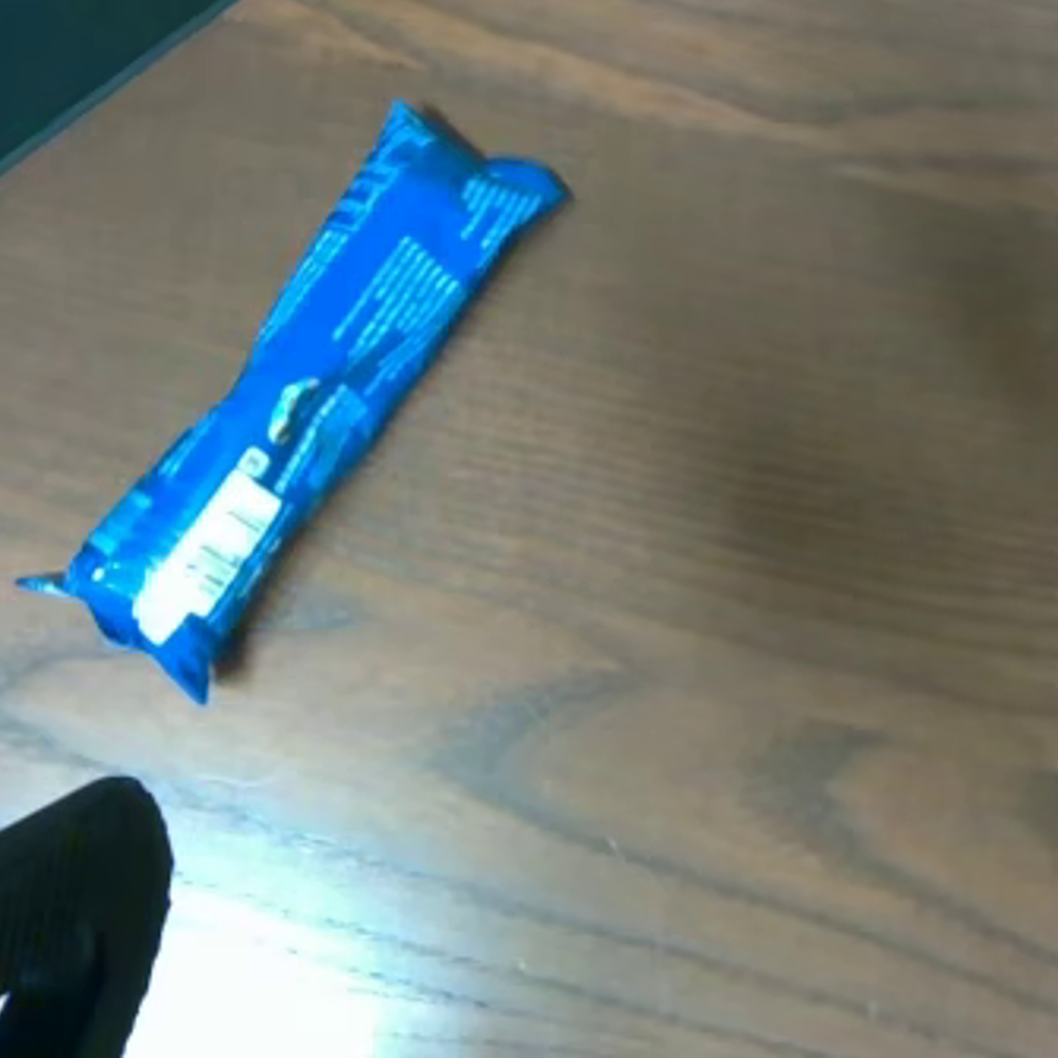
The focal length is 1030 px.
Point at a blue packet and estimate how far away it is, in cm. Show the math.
Location: (431, 216)
Edge pixels: (114, 639), (465, 145)
Apparent size = √((465 - 114)² + (639 - 145)²) = 606 px
Real size ≈ 16.7 cm
Distance from the camera = focal length · real size / apparent size = 1030 · 16.7 / 606 = 28.4 cm
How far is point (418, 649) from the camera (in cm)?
30.2
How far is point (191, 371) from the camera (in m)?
0.314
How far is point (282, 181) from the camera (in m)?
0.330
